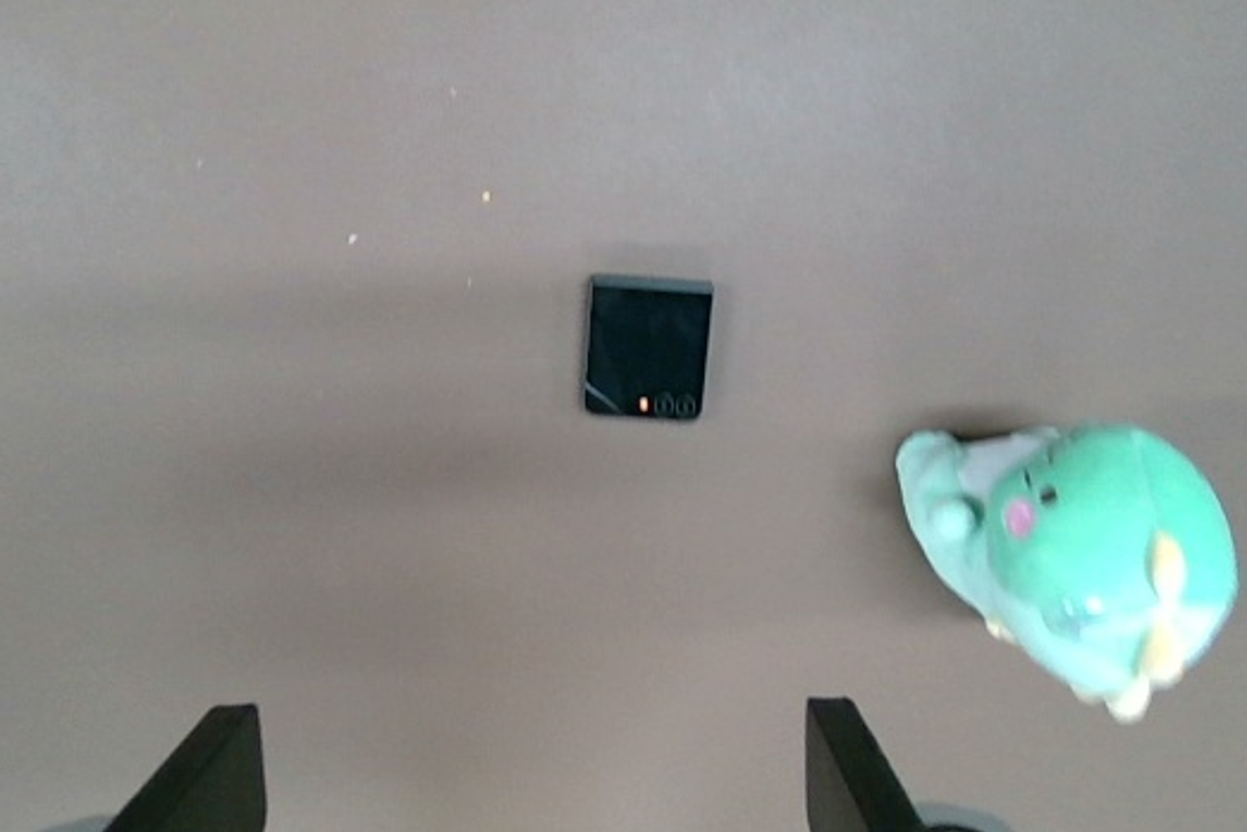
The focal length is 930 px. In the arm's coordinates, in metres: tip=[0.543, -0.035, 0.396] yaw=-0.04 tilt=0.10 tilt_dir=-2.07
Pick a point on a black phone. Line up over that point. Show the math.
Black phone: at (646, 347)
Going straight down, the gripper lands at: (599, 348)
Offset right in the image ≈ 0.027 m
Offset up in the image ≈ 0.000 m
Image right, in the arm's axes = (cos(yaw), sin(yaw)) = (cos(-0.04), sin(-0.04)) = (0.999, -0.040)
Image up, in the arm's axes = (-sin(yaw), cos(yaw)) = (0.040, 0.999)
Move = offset right × image right + offset up × image up = 0.027 × (0.999, -0.040) + 0.000 × (0.040, 0.999) = (0.027, -0.001) m
New position = tip + move = (0.543, -0.035) + (0.027, -0.001) = (0.570, -0.036) m
Distance to move = √(0.027² + (-0.001)²) = 0.027 m
Lined up to begin with (within 0.02 m)? 0.027 ≥ 0.02, so no
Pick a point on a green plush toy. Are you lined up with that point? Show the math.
Green plush toy: at (1080, 558)
Going straight down, the gripper lands at: (599, 348)
Offset right in the image ≈ 0.215 m
Offset up in the image ≈ -0.069 m
Image right, in the arm's axes = (cos(yaw), sin(yaw)) = (cos(-0.04), sin(-0.04)) = (0.999, -0.040)
Image up, in the arm's axes = (-sin(yaw), cos(yaw)) = (0.040, 0.999)
Move = offset right × image right + offset up × image up = 0.215 × (0.999, -0.040) + (-0.069) × (0.040, 0.999) = (0.212, -0.078) m
New position = tip + move = (0.543, -0.035) + (0.212, -0.078) = (0.755, -0.113) m
Distance to move = √(0.212² + (-0.078)²) = 0.226 m
Lined up (within 0.02 m)? 0.226 ≥ 0.02, so no
